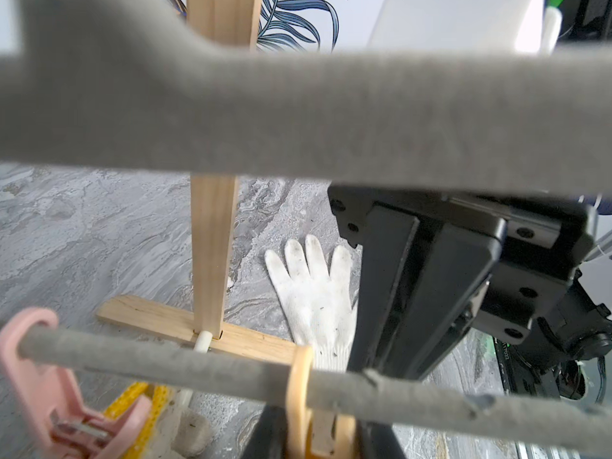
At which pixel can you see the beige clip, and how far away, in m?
(300, 408), 0.076 m

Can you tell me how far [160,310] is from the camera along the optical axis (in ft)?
1.217

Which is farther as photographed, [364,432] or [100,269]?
[100,269]

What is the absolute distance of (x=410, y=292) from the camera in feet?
0.390

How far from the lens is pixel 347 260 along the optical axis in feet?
1.637

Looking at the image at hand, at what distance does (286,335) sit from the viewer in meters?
0.399

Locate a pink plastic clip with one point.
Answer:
(67,422)

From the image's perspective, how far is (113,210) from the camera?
1.462 ft

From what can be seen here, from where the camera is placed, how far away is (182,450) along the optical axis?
0.301 meters

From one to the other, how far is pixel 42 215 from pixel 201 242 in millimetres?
301

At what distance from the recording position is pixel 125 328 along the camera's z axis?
0.355 m

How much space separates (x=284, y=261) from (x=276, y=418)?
0.389 m

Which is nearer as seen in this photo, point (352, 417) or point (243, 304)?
point (352, 417)

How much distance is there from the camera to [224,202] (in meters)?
0.207

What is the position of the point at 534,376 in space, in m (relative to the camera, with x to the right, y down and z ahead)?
(0.324, 0.194, 0.442)

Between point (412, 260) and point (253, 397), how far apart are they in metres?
0.072

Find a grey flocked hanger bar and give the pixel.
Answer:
[169, 365]

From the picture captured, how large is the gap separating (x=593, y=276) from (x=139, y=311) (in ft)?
1.747

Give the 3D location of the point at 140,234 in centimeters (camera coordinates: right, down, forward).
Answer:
(-21.1, 0.5, 43.3)

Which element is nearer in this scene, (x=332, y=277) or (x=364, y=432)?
(x=364, y=432)
